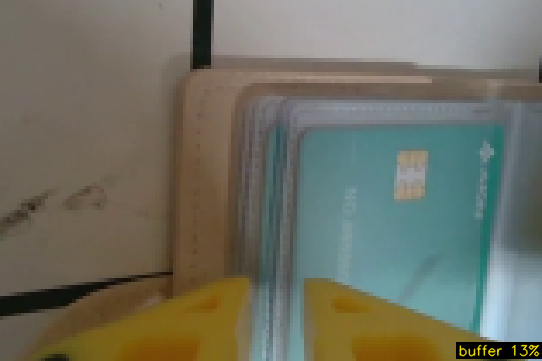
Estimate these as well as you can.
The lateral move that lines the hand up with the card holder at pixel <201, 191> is 0.015 meters to the left.
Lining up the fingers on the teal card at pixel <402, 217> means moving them 0.028 meters to the right and 0.002 meters up.
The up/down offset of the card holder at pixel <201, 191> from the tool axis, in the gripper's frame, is 0.015 meters up.
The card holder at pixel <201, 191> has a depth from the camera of 0.099 meters.
